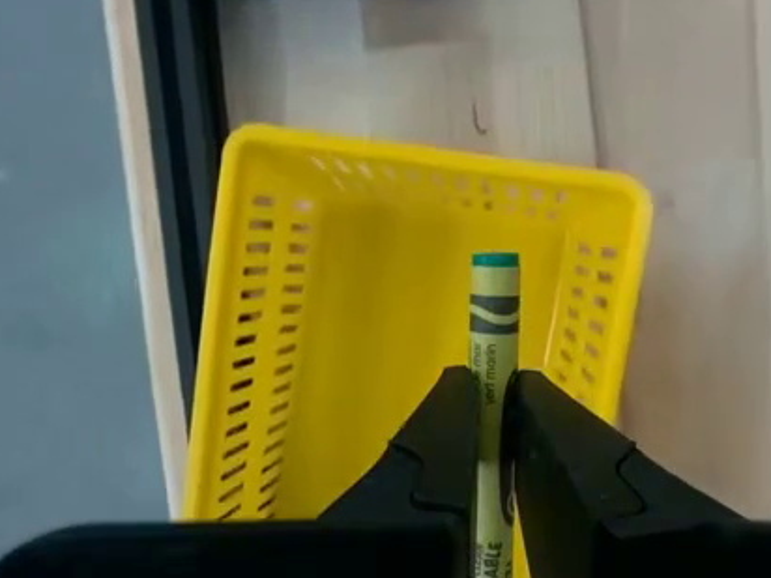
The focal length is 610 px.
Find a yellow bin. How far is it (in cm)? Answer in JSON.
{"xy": [354, 217], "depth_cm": 21.0}
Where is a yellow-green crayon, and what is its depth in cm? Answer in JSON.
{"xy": [496, 266], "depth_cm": 9.8}
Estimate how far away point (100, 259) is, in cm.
109.5
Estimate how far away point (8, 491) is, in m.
1.163
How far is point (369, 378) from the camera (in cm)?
21.7
